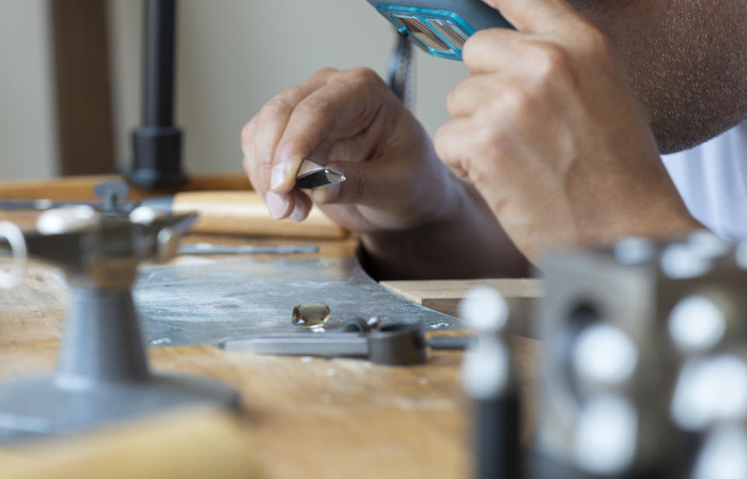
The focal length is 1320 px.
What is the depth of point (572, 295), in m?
0.545
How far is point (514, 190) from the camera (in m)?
0.796
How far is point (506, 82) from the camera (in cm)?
77.6
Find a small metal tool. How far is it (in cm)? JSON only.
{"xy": [348, 344], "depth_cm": 70.6}
